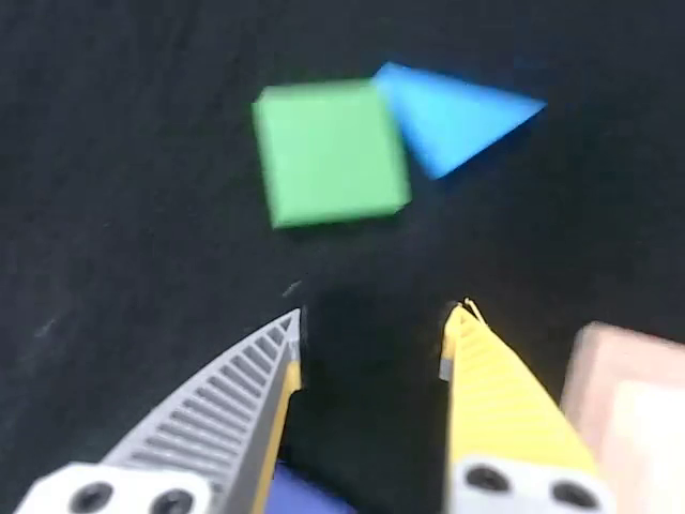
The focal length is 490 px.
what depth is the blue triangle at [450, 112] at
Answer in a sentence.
In camera coordinates, the blue triangle at [450, 112] has a depth of 5.5 inches.
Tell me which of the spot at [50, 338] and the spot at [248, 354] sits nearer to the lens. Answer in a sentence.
Of the spot at [248, 354] and the spot at [50, 338], the one nearer the lens is the spot at [248, 354].
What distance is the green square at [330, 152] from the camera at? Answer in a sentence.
In this image, the depth of the green square at [330, 152] is roughly 5.3 inches.
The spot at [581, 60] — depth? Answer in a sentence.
Seen from the camera, the spot at [581, 60] lies at a depth of 6.1 inches.
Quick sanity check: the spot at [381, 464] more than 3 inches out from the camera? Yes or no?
Yes.
